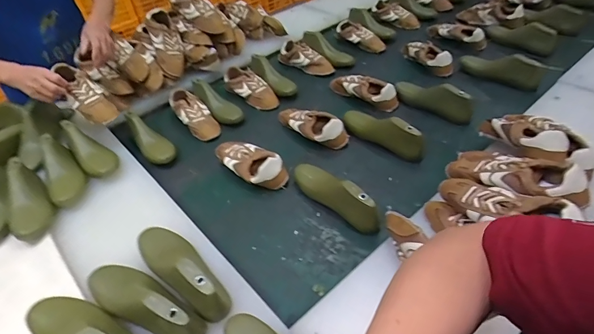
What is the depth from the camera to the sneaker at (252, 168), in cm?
89.8
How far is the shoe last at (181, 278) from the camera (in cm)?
62.6
